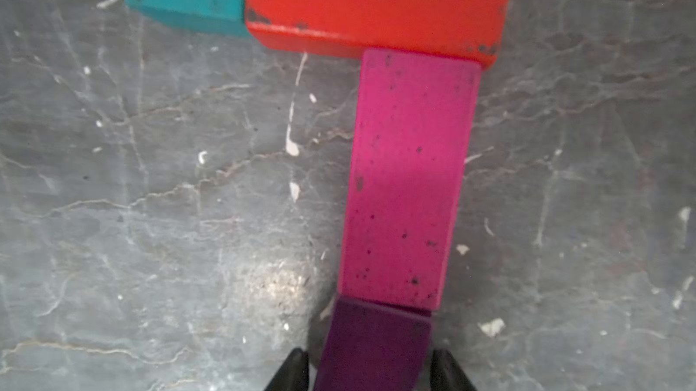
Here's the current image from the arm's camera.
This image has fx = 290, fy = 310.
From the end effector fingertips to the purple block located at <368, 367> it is 0.4 in.
